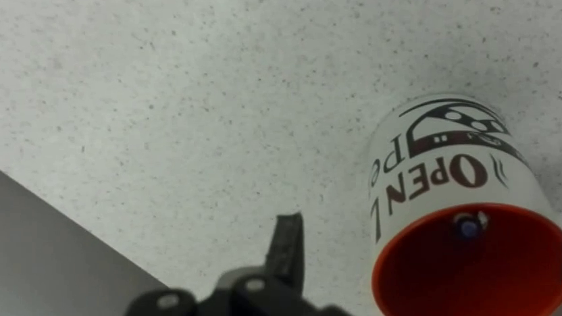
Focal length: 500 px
Input: As seen in the photo, which lies farther from the camera: the surface at (319, 260) or the surface at (471, 164)? Tell me briefly.
Output: The surface at (319, 260) is more distant.
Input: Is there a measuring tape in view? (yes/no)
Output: No.
Input: Any idea how far the surface at (542, 272) is from the cup located at (442, 179)? Use cm. Tell me briefly. Don't guess: give "none" if it isn't shown.
Output: Looks like 6.8 cm.
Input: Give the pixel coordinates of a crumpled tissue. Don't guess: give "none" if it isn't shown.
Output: none
Input: distance from camera to the white table located at (124, 63)? Use cm. Tell me briefly. Don't guess: give "none" if it isn't shown.
Output: Maybe 27.8 cm.
